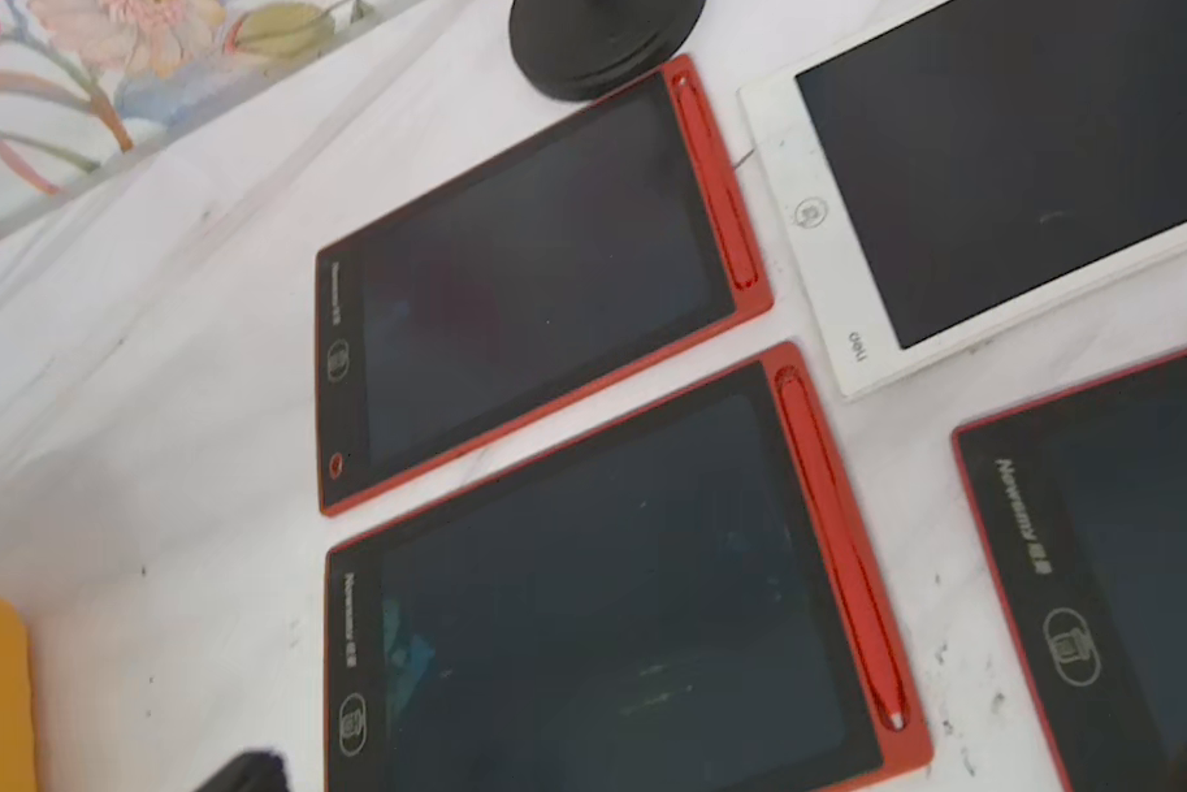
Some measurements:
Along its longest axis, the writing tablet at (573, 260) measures 22.4 centimeters.
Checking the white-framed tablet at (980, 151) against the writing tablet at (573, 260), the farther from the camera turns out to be the writing tablet.
